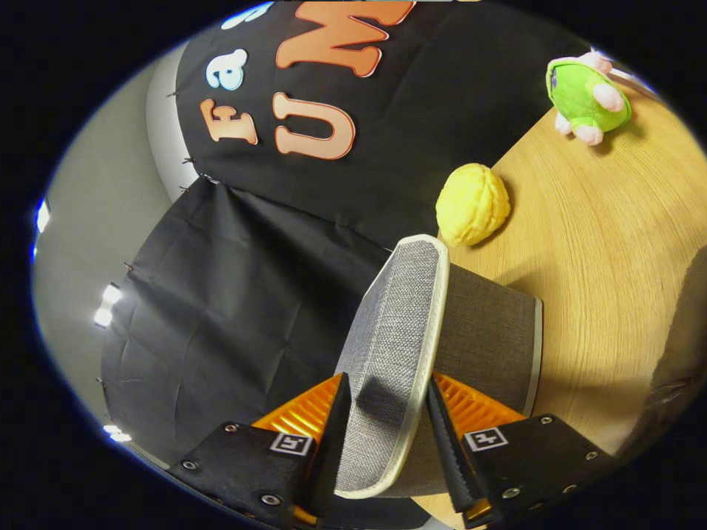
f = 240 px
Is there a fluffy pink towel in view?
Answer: no
Locate the yellow walnut-shaped plush with one point. It may not be in the frame, in which case answer 'None'.
Answer: [472, 204]
